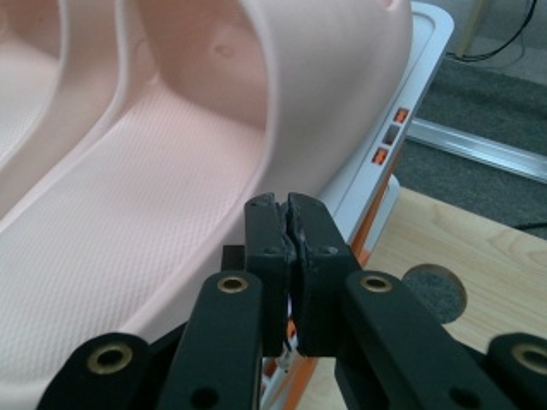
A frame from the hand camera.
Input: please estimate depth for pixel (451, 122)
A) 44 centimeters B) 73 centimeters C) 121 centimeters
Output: C)
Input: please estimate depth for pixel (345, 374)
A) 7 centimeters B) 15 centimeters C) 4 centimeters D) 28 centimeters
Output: A)
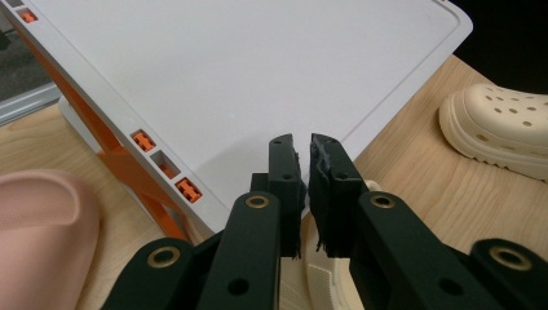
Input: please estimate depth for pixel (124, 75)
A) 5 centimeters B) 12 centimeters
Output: B)
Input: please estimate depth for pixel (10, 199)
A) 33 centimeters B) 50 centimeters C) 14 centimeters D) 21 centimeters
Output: D)
